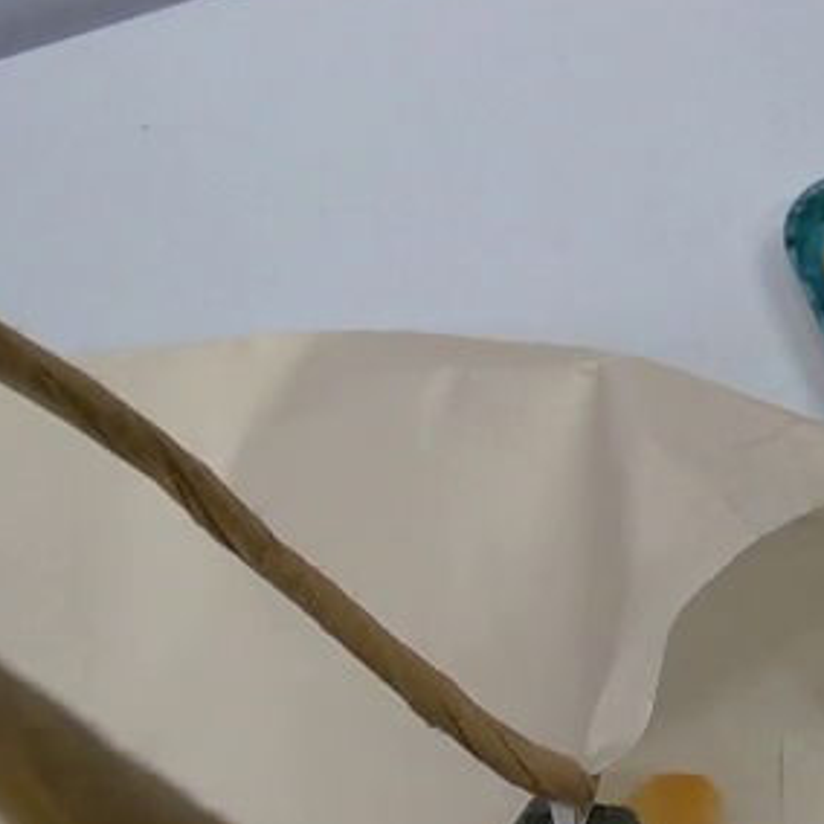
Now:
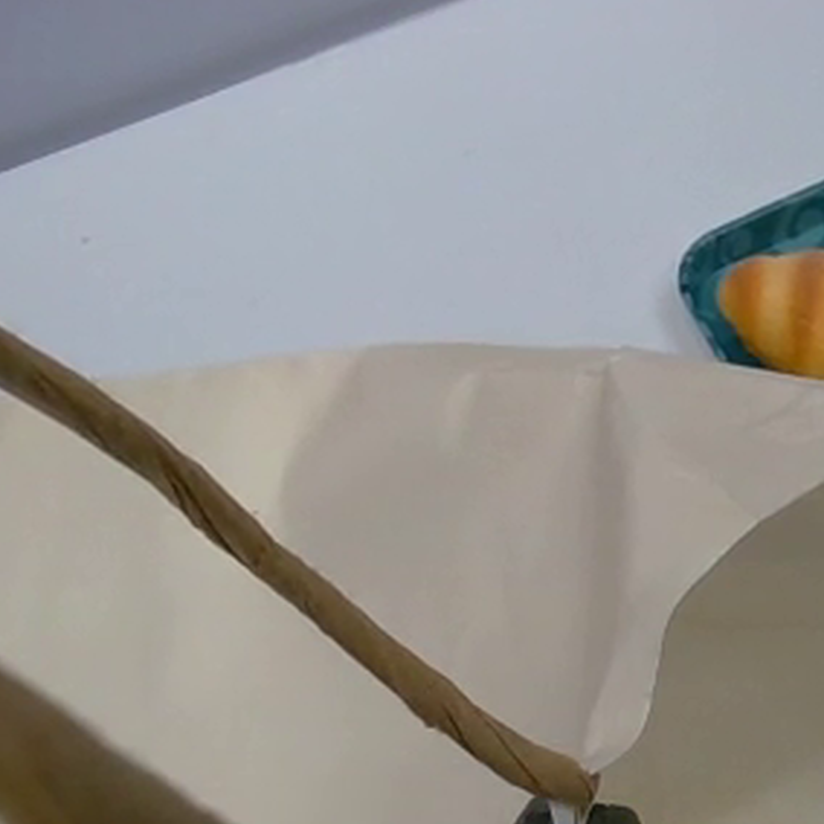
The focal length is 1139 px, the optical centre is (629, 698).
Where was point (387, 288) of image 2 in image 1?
[466, 210]
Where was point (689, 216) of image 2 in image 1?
[800, 156]
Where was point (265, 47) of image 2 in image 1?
out of view
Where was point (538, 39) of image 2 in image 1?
out of view
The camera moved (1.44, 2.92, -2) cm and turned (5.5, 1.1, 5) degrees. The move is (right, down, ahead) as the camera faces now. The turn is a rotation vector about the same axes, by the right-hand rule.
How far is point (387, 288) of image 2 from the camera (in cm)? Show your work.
In image 1: (466, 210)
Lens distortion: small
Corrected for the turn = (466, 210) rotated by (-5.5, -1.1, -5) degrees = (414, 349)
Disparity in y = 349 - 288 = 61 px
Pixels from centre = 349 - 698 = -349 px
Depth = (focal length × move down - pixels from centre × move ahead) / disparity = (1139 × 2.92 - (-349) × (-2)) / 61 = (3325.88 - 698) / 61 = 2627.88 / 61 = 43.1 cm
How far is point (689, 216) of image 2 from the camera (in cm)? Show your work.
In image 1: (800, 156)
Lens distortion: small
Corrected for the turn = (800, 156) rotated by (-5.5, -1.1, -5) degrees = (730, 274)
Disparity in y = 274 - 216 = 58 px
Pixels from centre = 274 - 698 = -424 px
Depth = (focal length × move down - pixels from centre × move ahead) / disparity = (1139 × 2.92 - (-424) × (-2)) / 58 = (3325.88 - 848) / 58 = 2477.88 / 58 = 42.7 cm
